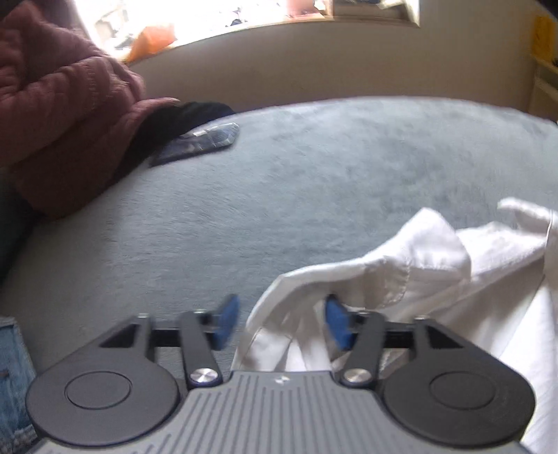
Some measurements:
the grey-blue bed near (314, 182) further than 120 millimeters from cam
Yes.
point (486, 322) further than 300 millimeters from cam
No.
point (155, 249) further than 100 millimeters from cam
Yes.
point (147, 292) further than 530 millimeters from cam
No.
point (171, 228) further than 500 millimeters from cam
No.
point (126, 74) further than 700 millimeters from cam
No.
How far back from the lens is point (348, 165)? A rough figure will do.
293 millimeters.
